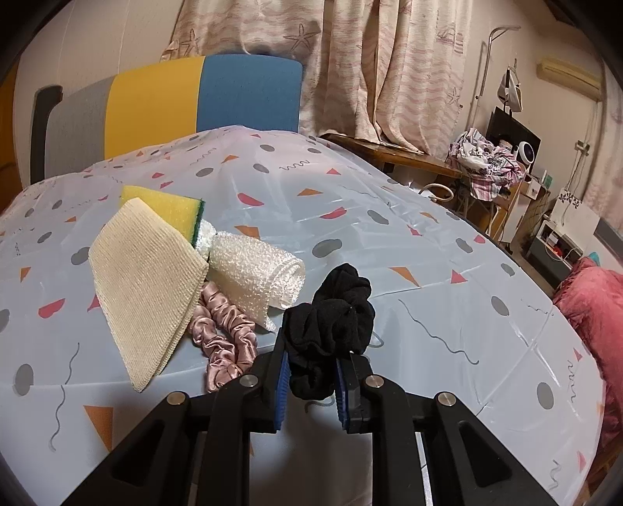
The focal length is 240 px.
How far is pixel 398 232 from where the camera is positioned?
0.294 m

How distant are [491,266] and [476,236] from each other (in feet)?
0.324

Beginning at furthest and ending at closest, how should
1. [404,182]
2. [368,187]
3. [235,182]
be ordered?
[404,182], [368,187], [235,182]

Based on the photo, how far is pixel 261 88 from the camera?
0.668 m

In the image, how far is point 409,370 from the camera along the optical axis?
0.145 metres

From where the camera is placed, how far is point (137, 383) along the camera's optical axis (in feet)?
0.352

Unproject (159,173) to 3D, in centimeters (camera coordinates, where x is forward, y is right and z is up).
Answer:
(37.3, -29.4, 19.2)

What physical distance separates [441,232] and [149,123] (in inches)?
36.67

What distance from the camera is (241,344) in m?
0.130

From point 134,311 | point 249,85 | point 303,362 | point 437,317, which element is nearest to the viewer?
point 303,362

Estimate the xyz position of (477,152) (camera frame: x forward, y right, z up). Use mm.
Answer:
(1028, 999, 705)

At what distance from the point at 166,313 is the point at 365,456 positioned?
13.3cm

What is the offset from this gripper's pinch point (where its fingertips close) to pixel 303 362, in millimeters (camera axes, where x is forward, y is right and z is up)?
(-36, -4, 0)

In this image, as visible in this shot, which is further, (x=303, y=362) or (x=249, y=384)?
(x=303, y=362)

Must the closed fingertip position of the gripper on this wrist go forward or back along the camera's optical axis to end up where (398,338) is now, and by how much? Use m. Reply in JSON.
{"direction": "forward", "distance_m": 0.037}

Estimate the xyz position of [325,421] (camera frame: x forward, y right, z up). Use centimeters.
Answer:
(11.5, 0.9, -8.4)

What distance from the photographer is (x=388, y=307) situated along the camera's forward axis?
0.189 m

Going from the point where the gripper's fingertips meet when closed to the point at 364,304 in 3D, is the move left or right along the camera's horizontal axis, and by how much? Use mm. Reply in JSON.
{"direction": "right", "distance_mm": 23}

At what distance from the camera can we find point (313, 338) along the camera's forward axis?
92mm

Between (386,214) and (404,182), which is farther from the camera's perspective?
(404,182)

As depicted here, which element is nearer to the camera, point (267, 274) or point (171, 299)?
point (171, 299)

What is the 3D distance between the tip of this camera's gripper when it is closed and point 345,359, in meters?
0.042

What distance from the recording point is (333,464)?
0.311 feet

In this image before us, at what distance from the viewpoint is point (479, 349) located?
16.4 cm

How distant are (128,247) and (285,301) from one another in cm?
11.5

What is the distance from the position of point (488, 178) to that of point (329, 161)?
121.0 centimetres

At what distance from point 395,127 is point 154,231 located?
3.714 feet
